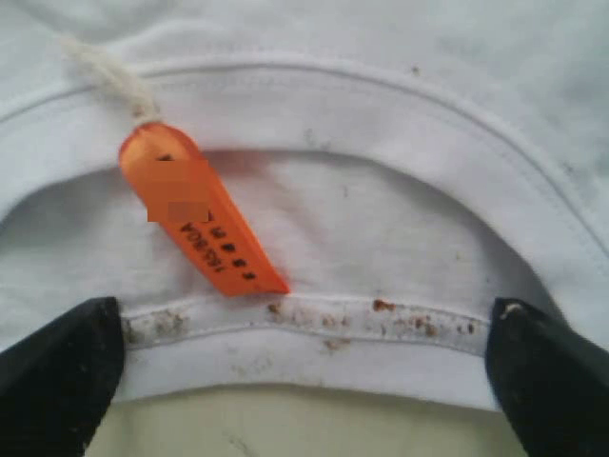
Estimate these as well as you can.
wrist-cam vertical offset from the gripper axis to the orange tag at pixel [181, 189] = 0.040 m up
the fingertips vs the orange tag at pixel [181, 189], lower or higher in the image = lower
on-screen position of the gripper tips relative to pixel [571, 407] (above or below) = above
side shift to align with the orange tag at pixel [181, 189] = 0.028 m left
